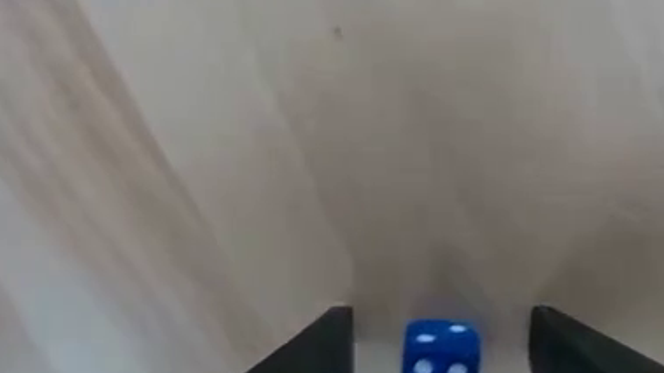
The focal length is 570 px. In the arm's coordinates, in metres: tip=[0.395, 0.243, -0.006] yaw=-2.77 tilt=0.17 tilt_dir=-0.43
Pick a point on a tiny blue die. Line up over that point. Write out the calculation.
Tiny blue die: pixel (442, 366)
Going straight down, the gripper lands at: (451, 335)
Gap right in the picture ≈ -0.001 m
Gap up in the picture ≈ -0.004 m
Picture right, in the arm's axes = (cos(yaw), sin(yaw)) = (cos(-2.77), sin(-2.77)) = (-0.932, -0.363)
Picture up, in the arm's axes = (-sin(yaw), cos(yaw)) = (0.363, -0.932)
Move = gap right * picture right + gap up * picture up = -0.001 * (-0.932, -0.363) + (-0.004) * (0.363, -0.932) = (-0.001, 0.004) m
Target = tip + move = (0.395, 0.243) + (-0.001, 0.004) = (0.394, 0.247) m
Distance to move = sqrt((-0.001)^2 + 0.004^2) = 0.004 m
Lined up before the move (within 0.02 m)? 0.004 < 0.02, so yes
